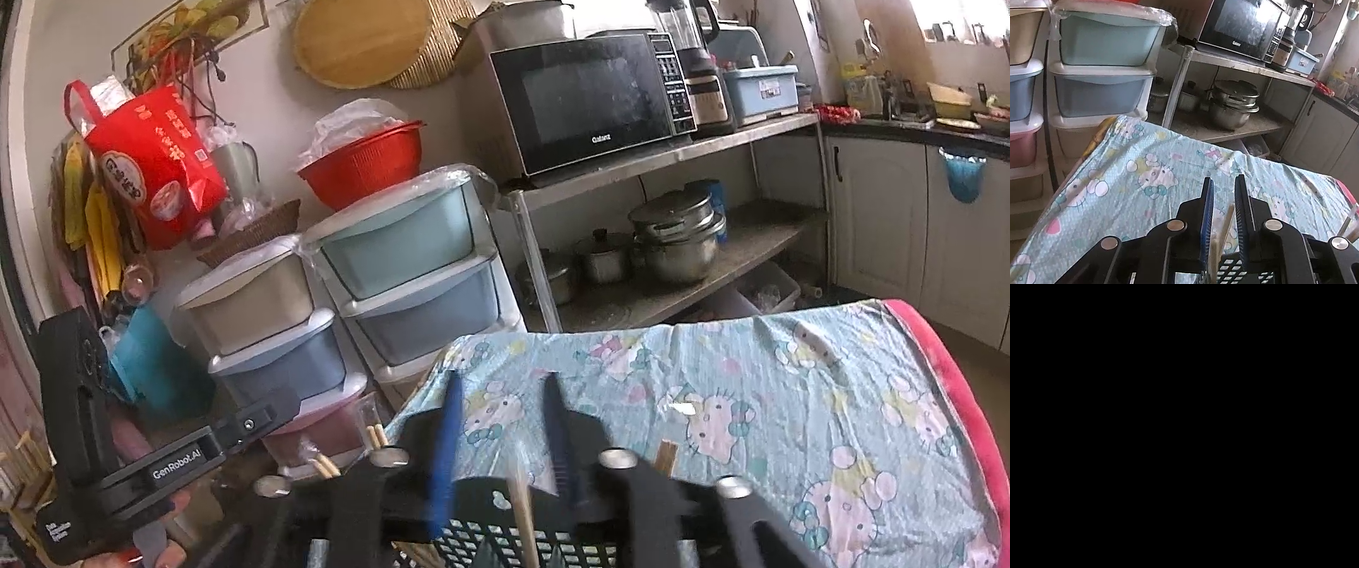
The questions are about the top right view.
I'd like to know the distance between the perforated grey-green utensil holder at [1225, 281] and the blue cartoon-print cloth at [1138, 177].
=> They're about 10.5 inches apart.
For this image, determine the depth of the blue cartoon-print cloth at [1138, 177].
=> 16.8 inches from the camera.
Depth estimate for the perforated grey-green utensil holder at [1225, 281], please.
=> Maybe 8.9 inches.
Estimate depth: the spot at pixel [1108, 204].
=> Roughly 13.8 inches.
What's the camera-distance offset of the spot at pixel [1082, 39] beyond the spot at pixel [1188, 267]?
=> Roughly 15.4 inches farther from the camera.
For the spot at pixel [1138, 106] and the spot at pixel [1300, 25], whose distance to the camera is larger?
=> The spot at pixel [1300, 25] is the more distant one.
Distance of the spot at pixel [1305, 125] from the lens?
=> The spot at pixel [1305, 125] sits about 56.0 inches away.
